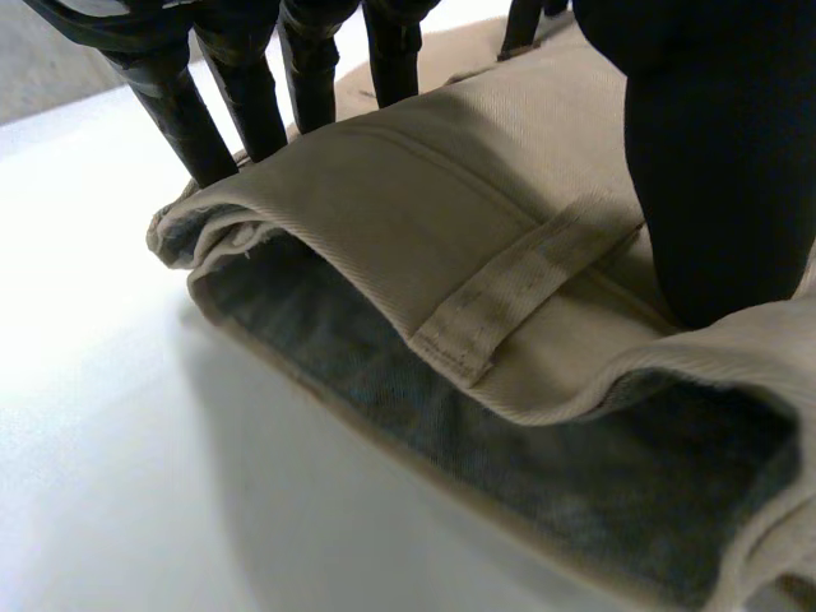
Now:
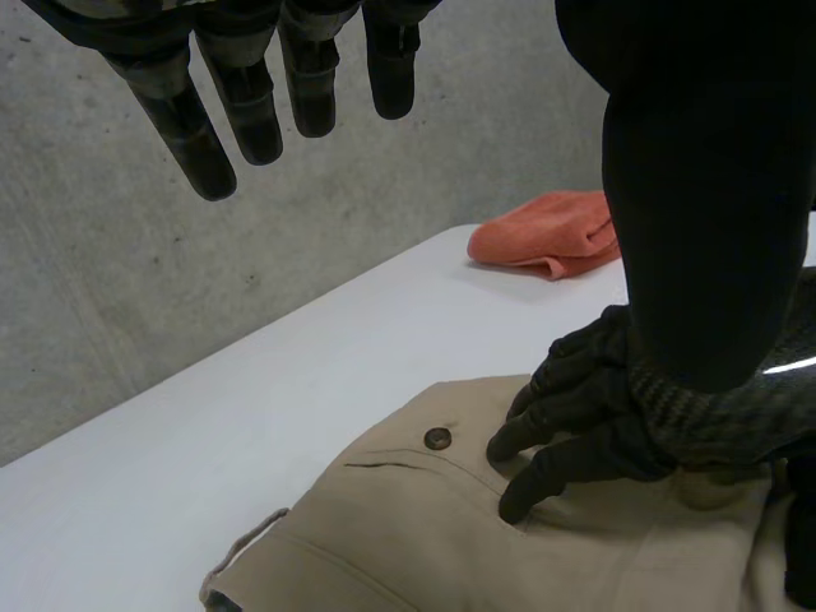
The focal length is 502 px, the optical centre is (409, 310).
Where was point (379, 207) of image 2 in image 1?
out of view
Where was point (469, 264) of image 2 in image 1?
out of view
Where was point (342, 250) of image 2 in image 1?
out of view
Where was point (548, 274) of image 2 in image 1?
out of view
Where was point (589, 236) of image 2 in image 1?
out of view
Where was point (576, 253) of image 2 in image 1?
out of view
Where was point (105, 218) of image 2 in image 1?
out of view
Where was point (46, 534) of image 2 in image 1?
out of view
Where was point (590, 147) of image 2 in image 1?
out of view
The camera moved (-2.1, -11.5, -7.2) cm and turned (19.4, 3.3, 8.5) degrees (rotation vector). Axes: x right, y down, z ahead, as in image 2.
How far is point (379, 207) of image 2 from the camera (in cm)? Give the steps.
Match in image 1: out of view, so can't triangulate
Estimated depth ~ 89.9 cm
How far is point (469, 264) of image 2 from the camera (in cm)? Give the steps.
Match in image 1: out of view, so can't triangulate
Estimated depth ~ 75.1 cm
